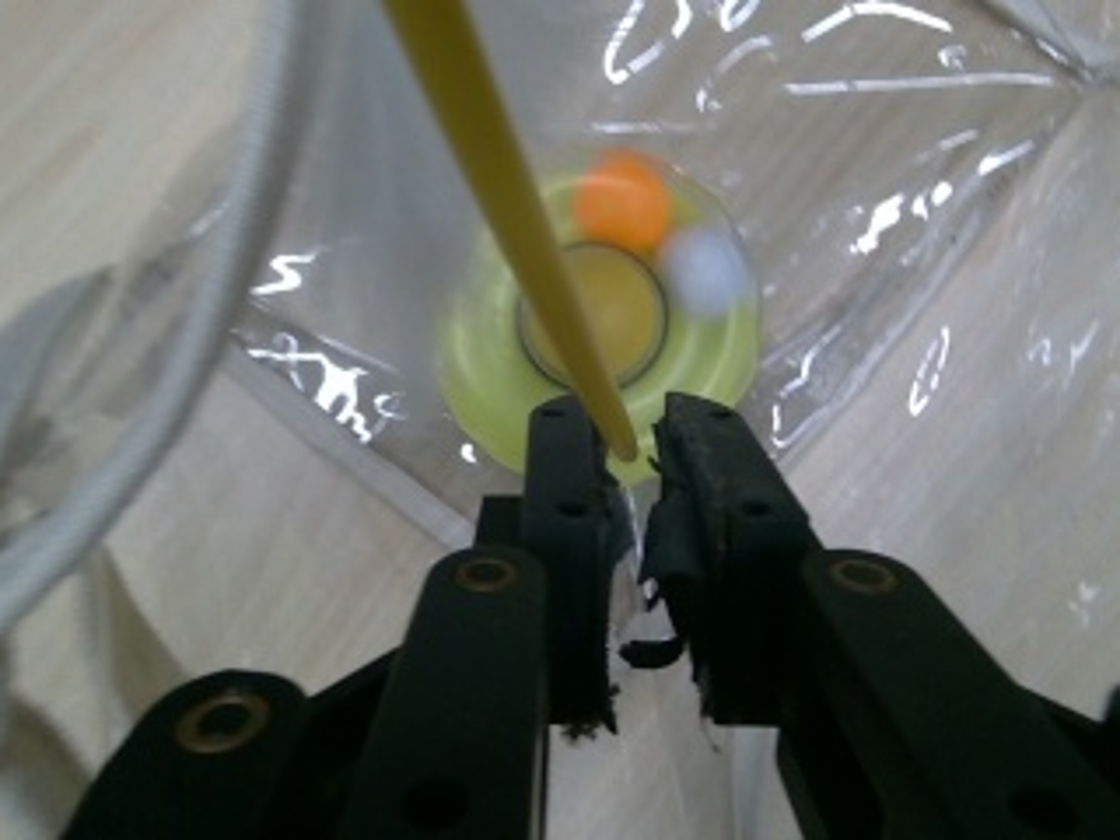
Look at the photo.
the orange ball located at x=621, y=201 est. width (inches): 0.9
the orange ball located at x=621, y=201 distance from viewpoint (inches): 7.4
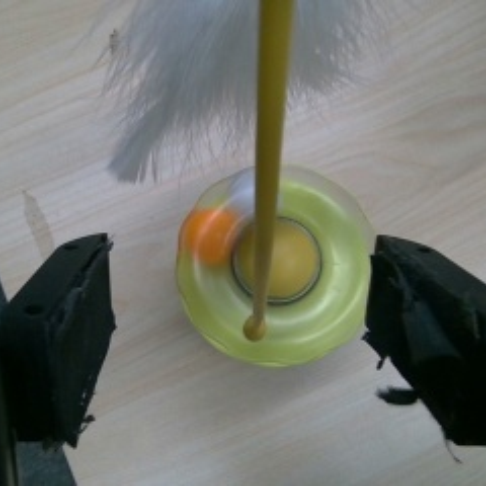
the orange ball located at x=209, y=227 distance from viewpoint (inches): 7.2
